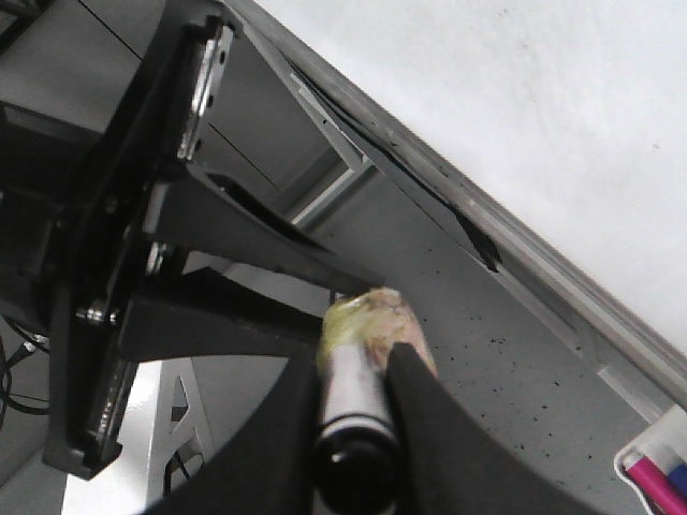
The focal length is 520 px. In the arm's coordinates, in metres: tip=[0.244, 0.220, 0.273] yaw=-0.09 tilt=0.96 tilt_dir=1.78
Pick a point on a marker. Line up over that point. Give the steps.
Marker: at (642, 471)
Going straight down, the gripper lands at: (350, 389)
Gap right in the image ≈ 0.074 m
Gap up in the image ≈ 0.013 m (as if seen from straight overhead; perspective puts the point's pixel below the landing spot)
Image right, in the arm's axes = (cos(yaw), sin(yaw)) = (cos(-0.09), sin(-0.09)) = (0.996, -0.090)
Image up, in the arm's axes = (-sin(yaw), cos(yaw)) = (0.090, 0.996)
Move = gap right × image right + gap up × image up = 0.074 × (0.996, -0.090) + 0.013 × (0.090, 0.996) = (0.075, 0.006) m
New position = tip + move = (0.244, 0.220) + (0.075, 0.006) = (0.319, 0.226) m
Length of the move = √(0.075² + 0.006²) = 0.075 m
Lined up before moving (within 0.02 m)? 0.075 ≥ 0.02, so no
